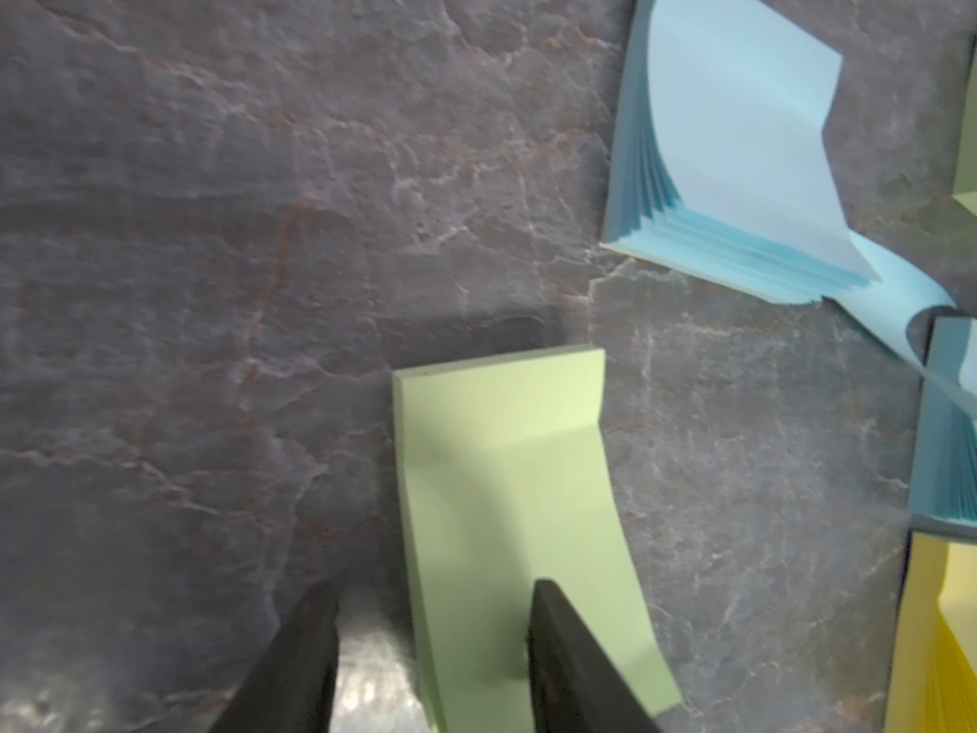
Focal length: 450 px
Operator: Should the hand be moved left or right to match up with the green page located at [532, 394]?
Robot: Right
Operator: Tell me whether the hand should shift up or down, as the wrist camera sees it, to point at the green page located at [532, 394].
Robot: Up
